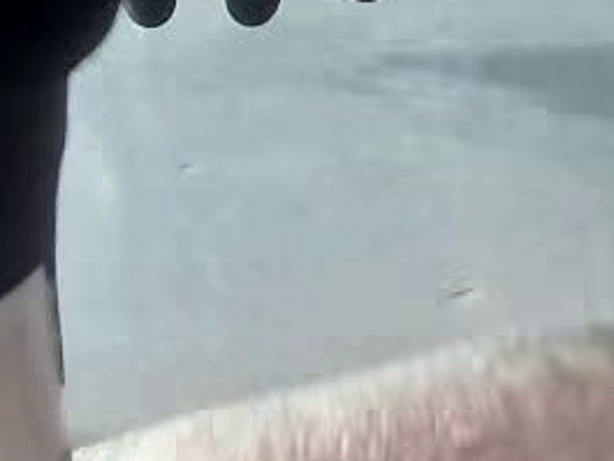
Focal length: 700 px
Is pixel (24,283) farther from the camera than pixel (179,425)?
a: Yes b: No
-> b: No
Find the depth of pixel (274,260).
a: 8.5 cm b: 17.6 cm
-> b: 17.6 cm
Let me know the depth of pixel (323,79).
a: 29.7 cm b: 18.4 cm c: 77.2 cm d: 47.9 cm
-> b: 18.4 cm
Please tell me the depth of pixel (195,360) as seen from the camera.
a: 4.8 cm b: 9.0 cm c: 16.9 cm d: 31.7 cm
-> c: 16.9 cm
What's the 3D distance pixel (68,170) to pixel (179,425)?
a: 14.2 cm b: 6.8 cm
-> b: 6.8 cm
